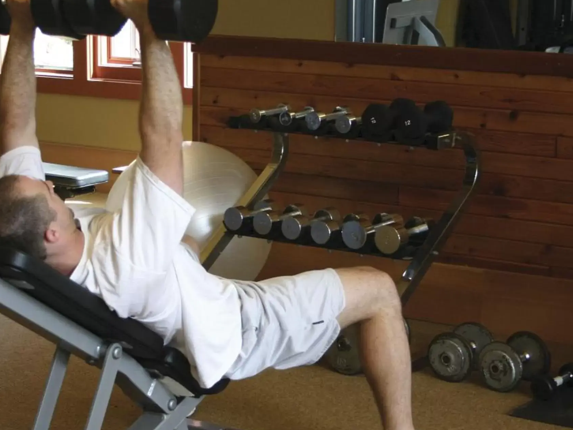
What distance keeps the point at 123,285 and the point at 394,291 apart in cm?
70

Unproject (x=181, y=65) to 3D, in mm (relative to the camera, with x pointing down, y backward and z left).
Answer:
(-736, -5759, 514)

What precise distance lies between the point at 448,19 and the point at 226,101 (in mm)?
915

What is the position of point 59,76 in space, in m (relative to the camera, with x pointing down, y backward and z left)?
(-0.74, -6.24, 1.22)

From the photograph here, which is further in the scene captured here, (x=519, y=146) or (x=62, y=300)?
(x=519, y=146)

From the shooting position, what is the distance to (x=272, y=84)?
4311 mm

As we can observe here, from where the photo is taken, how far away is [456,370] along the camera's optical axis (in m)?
3.50

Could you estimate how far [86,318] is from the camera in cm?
229

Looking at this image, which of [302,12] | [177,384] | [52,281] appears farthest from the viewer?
[302,12]

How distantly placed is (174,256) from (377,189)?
1848 mm

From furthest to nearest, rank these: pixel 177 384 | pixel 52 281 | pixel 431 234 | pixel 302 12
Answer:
pixel 302 12 > pixel 431 234 > pixel 177 384 > pixel 52 281

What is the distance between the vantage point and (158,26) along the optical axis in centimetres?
215

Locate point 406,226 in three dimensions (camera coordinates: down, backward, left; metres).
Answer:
(0.03, -3.70, -0.38)

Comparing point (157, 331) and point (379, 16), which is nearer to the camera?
point (157, 331)

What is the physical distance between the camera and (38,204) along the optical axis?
7.38ft

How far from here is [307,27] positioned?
4.31 m

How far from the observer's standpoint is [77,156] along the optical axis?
6.21 meters

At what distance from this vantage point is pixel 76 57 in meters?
6.11

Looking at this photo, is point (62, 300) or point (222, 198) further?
point (222, 198)

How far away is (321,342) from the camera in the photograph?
103 inches

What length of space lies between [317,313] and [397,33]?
177 centimetres

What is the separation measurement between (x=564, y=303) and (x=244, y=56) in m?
1.48

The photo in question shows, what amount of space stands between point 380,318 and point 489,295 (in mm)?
1391
